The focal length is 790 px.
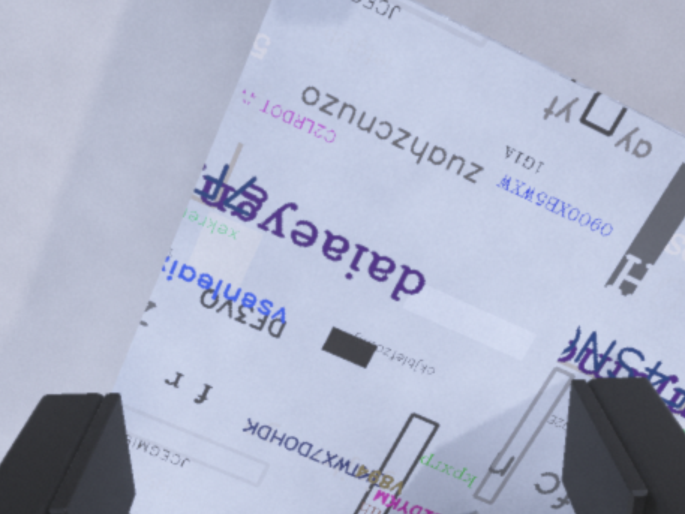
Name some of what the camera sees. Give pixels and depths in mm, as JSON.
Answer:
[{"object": "book", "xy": [439, 322], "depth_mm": 189}]

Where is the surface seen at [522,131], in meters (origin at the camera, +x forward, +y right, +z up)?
(0.172, 0.039, 0.027)

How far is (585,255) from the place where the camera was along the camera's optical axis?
0.594 feet

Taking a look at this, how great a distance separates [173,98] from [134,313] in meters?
0.061

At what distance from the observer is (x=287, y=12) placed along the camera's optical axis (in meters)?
0.166

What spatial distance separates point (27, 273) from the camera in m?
0.214

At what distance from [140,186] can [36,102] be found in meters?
0.032

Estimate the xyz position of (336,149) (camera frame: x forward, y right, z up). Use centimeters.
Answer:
(17.5, -0.1, 2.4)

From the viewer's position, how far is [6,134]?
20.1 centimetres

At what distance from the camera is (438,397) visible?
196 millimetres

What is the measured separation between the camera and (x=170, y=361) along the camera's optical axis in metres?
0.196

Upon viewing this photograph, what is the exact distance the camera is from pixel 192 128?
0.198 m

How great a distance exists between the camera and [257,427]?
0.661 ft
